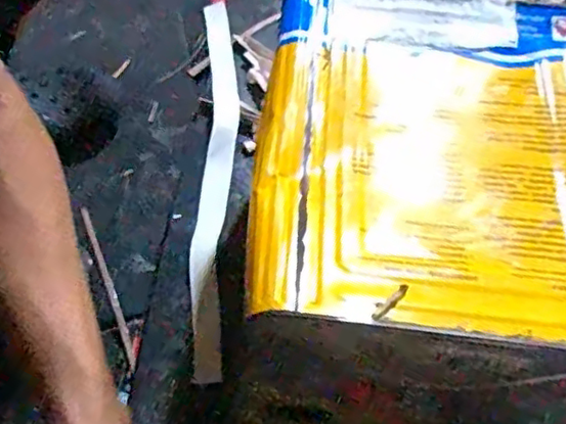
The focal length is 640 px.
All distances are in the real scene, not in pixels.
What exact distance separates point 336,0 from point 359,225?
0.18m

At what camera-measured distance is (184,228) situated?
615 mm

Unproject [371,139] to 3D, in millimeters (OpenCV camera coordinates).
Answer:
(55, -46, 410)

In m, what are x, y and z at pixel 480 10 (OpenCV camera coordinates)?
(0.136, -0.141, 0.461)

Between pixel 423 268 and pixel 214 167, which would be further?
pixel 214 167

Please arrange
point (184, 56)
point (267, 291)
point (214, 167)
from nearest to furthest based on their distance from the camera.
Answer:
point (267, 291), point (214, 167), point (184, 56)

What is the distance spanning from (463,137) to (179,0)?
48.7 cm

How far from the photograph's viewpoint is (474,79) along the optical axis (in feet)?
1.44

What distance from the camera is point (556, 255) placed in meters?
0.37

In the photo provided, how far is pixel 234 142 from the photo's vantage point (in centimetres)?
66.6

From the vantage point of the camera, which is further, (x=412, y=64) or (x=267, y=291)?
(x=412, y=64)

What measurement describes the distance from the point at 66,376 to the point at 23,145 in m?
0.13

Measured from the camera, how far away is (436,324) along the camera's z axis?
0.34m

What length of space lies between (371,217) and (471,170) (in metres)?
0.07

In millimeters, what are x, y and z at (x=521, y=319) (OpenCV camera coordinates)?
(120, 54, 341)

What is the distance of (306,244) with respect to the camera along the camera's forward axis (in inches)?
14.08

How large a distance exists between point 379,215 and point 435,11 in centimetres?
17.1

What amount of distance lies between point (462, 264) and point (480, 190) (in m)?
0.05

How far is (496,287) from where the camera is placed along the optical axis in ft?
1.16

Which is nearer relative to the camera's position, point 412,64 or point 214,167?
point 412,64

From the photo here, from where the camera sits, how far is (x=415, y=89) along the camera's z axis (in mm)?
432

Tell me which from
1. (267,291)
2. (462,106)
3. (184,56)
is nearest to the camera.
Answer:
(267,291)

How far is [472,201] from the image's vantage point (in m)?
0.39
